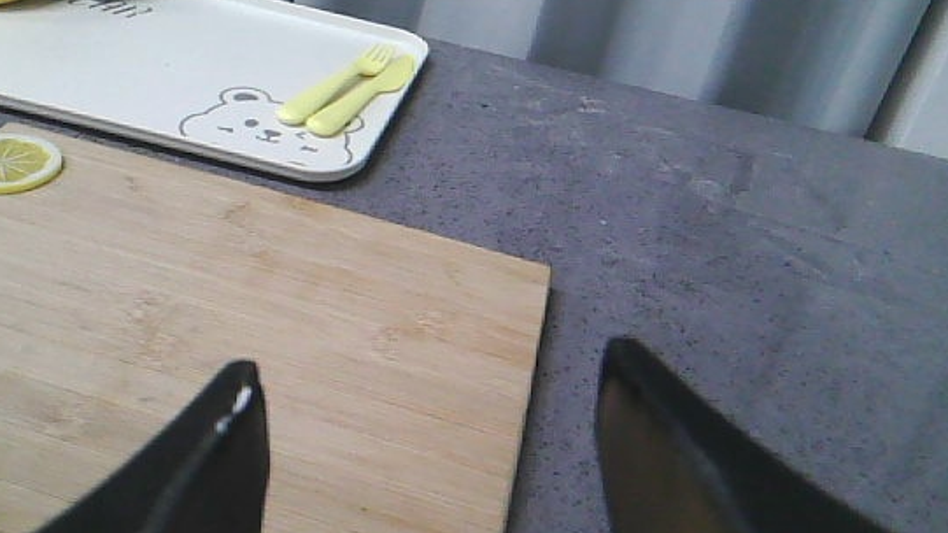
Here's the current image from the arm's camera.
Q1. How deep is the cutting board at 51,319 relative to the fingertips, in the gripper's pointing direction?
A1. 9.1 in

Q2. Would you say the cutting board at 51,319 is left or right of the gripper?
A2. left

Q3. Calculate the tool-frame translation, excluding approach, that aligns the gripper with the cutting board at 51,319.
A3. 6.5 in to the left and 4.6 in down

